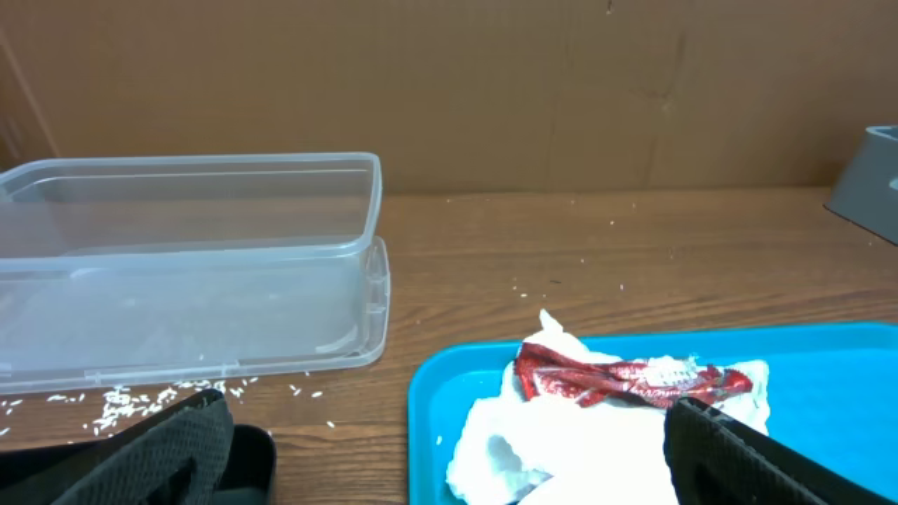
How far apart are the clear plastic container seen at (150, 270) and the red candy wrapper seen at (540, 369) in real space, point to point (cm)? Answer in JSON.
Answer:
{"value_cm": 25.5}
